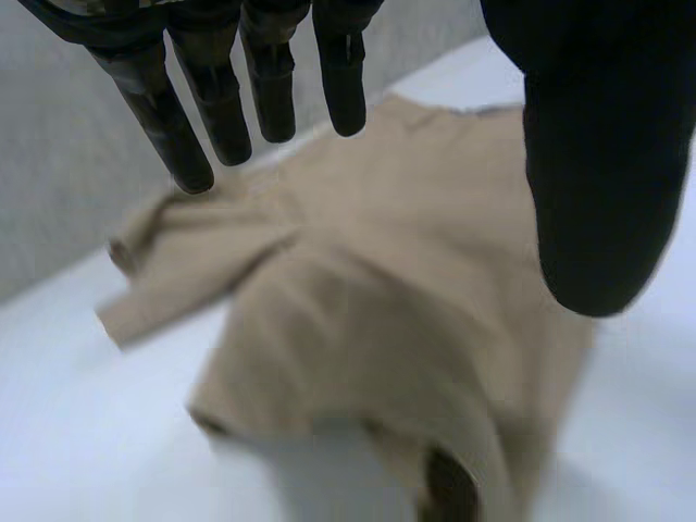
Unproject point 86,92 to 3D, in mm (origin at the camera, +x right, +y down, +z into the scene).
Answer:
(-386, -253, 622)

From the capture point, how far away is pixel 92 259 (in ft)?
2.224

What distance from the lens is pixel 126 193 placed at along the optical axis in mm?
683

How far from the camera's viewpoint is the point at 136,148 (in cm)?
67.4

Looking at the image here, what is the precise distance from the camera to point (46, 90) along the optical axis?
59.9 centimetres

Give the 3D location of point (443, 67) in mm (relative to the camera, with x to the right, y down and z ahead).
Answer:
(198, -415, 895)

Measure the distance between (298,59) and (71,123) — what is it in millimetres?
383

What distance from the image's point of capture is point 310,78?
0.783 m

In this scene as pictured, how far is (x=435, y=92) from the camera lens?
80.9 centimetres

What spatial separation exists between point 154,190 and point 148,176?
2.4 cm

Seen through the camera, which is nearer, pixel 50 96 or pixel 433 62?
pixel 50 96

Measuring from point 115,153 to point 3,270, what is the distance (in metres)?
0.237

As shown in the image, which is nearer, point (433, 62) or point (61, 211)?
point (61, 211)

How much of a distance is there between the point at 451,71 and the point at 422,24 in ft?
0.375

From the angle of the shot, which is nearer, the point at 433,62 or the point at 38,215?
the point at 38,215

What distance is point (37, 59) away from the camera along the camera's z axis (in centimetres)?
58.6

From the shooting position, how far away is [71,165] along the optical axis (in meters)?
0.637

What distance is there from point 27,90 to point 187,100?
21.2 cm

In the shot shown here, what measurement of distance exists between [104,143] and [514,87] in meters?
0.672

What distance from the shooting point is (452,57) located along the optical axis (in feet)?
3.032

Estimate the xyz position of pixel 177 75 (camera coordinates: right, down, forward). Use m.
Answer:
(-0.272, -0.301, 0.673)
